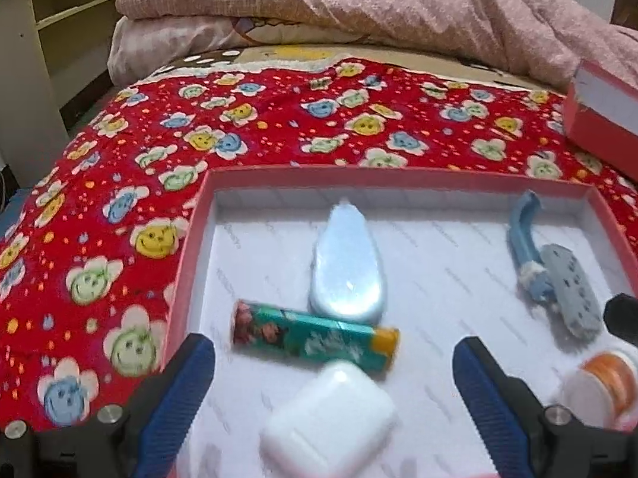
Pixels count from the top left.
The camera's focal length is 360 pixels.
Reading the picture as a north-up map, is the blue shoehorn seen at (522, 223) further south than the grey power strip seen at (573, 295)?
no
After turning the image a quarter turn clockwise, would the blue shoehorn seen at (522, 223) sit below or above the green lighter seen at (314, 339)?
below
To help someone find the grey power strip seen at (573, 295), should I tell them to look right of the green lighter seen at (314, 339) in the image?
yes
